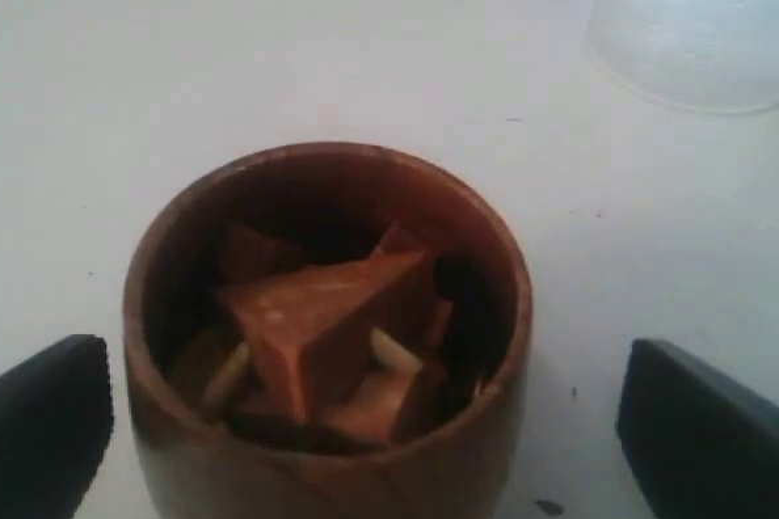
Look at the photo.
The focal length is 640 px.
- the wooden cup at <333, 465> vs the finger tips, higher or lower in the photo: Lower.
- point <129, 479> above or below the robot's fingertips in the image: Below.
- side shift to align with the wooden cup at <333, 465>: 0.5cm left.
